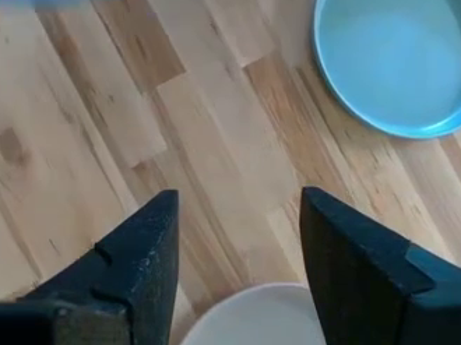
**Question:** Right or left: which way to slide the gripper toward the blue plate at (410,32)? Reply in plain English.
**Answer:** To reach the blue plate at (410,32), the hand has to go right.

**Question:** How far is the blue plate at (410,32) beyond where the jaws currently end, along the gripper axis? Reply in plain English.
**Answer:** For the fingertips to be even with the blue plate at (410,32), the arm must advance 13.1 inches.

